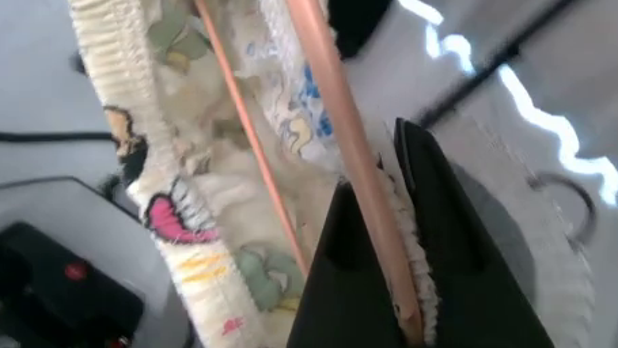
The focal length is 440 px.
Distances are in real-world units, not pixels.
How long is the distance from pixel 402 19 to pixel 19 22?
106.6cm

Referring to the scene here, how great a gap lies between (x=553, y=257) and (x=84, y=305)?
0.868 metres

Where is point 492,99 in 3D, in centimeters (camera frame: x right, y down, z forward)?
(61.2, -24.5, 139.5)

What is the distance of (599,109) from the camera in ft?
4.171

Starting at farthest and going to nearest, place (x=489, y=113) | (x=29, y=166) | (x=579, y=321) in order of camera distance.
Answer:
(x=489, y=113), (x=29, y=166), (x=579, y=321)

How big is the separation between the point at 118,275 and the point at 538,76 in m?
1.317

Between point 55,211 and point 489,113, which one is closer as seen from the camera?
point 55,211

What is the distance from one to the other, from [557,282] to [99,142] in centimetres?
107.2

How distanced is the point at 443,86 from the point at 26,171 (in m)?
1.144

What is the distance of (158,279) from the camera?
2.701 feet

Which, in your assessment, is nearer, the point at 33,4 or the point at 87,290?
the point at 87,290

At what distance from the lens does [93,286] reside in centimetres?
80.4

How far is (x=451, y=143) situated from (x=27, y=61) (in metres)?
1.030

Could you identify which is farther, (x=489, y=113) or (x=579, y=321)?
(x=489, y=113)

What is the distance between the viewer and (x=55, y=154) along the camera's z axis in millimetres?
1086

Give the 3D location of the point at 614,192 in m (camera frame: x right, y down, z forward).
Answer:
(1.034, 0.065, 1.382)

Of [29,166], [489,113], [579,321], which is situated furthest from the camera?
[489,113]

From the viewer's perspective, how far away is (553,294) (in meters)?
0.835

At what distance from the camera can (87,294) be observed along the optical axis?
2.635 feet

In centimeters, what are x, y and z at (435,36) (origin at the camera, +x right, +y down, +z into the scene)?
(42.5, -46.1, 141.1)

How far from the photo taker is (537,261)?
0.888 m

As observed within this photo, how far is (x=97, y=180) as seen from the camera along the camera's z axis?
1.082 meters

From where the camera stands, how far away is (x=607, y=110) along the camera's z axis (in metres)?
1.253
